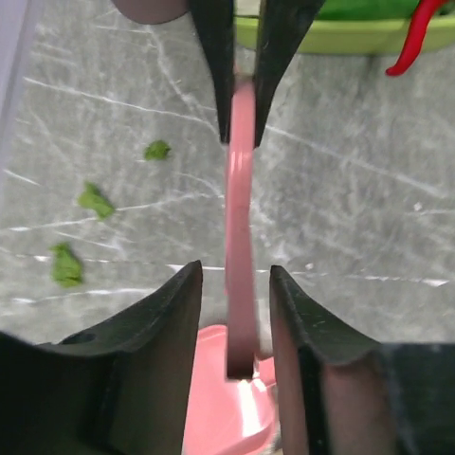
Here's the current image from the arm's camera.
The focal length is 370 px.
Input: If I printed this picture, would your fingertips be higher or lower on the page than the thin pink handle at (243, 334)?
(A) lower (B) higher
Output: B
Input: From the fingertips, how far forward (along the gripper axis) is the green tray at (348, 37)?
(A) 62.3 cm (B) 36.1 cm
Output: B
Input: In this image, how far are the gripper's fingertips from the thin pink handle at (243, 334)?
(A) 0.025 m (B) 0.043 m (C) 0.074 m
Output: B
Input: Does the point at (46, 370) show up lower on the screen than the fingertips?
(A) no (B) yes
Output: B
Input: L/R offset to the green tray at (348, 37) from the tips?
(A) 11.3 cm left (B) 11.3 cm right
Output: B
